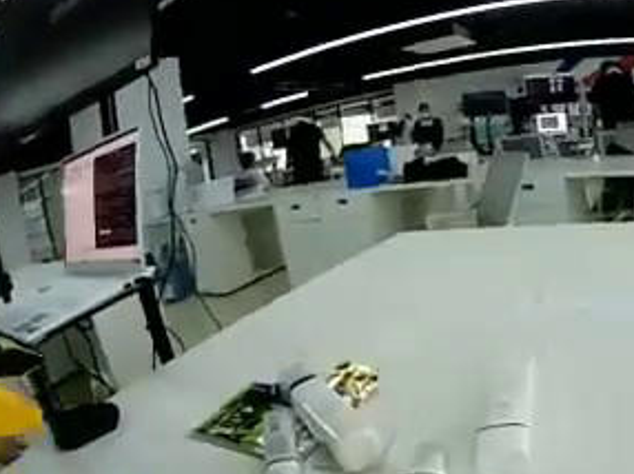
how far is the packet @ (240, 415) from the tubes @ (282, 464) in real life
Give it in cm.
Looks like 15.8 centimetres.
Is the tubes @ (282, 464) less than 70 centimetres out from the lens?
Yes
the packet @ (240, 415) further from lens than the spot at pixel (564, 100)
No
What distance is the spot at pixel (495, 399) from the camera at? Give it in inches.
Depth: 14.6 inches.
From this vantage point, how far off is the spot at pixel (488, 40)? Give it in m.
The depth is 5.395 metres.
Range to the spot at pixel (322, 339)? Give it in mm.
Approximately 669 millimetres.
